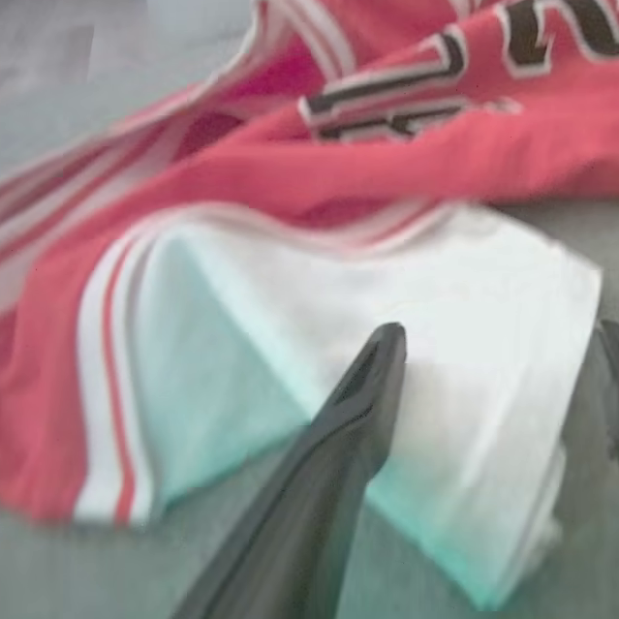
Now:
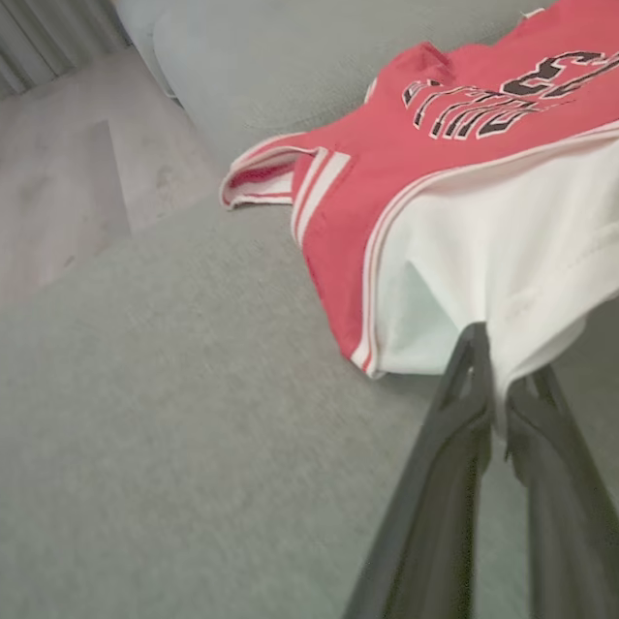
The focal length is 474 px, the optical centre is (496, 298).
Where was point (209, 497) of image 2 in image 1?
out of view
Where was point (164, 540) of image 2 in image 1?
out of view
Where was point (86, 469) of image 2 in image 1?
out of view
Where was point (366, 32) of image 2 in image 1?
out of view
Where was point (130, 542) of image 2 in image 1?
out of view
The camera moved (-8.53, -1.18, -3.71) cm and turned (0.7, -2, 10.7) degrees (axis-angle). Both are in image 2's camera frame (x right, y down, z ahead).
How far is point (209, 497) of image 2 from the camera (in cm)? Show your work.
Match in image 1: out of view, so can't triangulate
Depth ≈ 16.0 cm
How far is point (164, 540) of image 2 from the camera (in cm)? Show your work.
Match in image 1: out of view, so can't triangulate
Depth ≈ 15.3 cm
